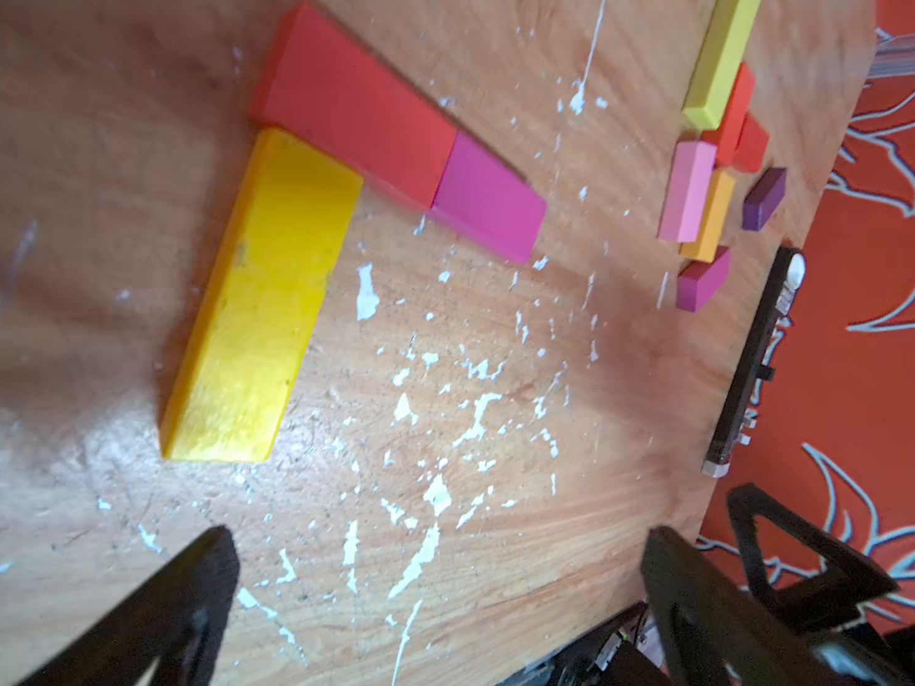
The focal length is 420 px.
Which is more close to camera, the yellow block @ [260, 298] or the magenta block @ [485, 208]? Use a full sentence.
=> Of the yellow block @ [260, 298] and the magenta block @ [485, 208], the one in front from the camera's view is the yellow block.
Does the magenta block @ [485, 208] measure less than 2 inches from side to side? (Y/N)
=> Y.
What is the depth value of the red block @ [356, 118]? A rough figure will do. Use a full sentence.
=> The estimated depth of the red block @ [356, 118] from the camera is 5 inches.
